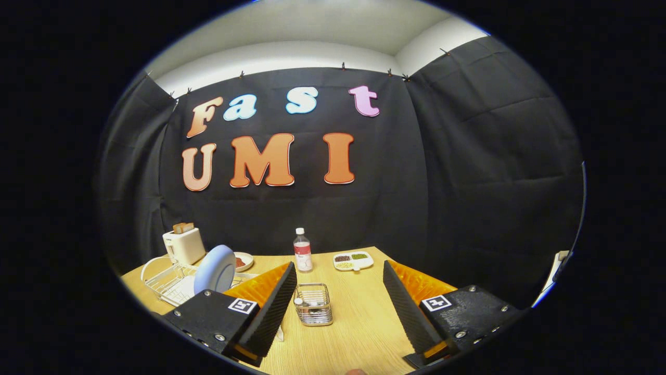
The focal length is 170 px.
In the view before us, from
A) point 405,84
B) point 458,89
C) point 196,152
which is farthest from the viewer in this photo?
point 405,84

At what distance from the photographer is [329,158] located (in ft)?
2.716

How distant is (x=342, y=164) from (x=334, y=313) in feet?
2.383

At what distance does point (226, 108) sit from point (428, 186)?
1.331 m

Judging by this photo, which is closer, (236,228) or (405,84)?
(236,228)

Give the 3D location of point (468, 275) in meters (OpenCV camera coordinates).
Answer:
(0.681, 0.484, 0.587)

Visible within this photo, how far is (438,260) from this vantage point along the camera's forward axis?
31.04 inches

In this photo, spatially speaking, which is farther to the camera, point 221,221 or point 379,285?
point 221,221

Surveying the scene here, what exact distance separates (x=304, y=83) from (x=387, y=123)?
58.2cm

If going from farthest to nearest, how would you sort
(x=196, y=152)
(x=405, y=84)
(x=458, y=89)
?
(x=405, y=84) → (x=196, y=152) → (x=458, y=89)

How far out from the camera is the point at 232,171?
0.745 metres

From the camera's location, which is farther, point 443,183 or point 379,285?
point 443,183

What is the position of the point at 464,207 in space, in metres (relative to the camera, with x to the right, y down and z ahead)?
(0.626, 0.075, 0.664)

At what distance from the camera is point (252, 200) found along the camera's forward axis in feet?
2.507

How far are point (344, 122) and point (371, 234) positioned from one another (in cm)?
70.1

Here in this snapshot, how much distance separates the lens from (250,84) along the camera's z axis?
76.5 cm

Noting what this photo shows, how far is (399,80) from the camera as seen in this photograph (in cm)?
88.5

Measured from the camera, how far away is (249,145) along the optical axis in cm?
75.6

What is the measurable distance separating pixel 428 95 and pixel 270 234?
128.8 centimetres

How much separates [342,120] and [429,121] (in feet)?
1.695

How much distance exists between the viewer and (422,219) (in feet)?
2.880

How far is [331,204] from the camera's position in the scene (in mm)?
830

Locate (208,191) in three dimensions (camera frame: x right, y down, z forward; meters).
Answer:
(-0.687, -0.015, 0.726)
